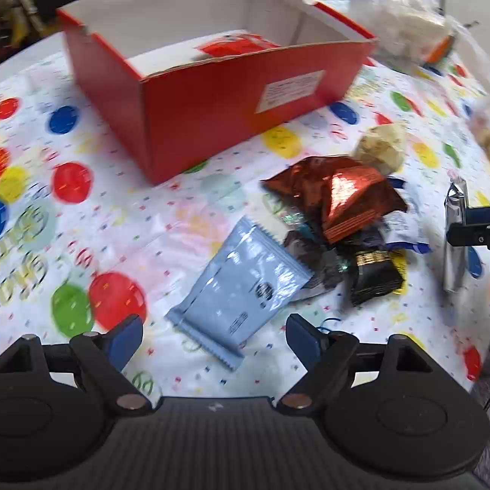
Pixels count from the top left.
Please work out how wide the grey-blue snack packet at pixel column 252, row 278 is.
Roughly 0.054 m.
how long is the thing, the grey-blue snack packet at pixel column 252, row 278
Roughly 0.084 m.
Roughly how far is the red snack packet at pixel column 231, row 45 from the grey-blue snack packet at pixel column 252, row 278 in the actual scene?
Roughly 0.284 m.
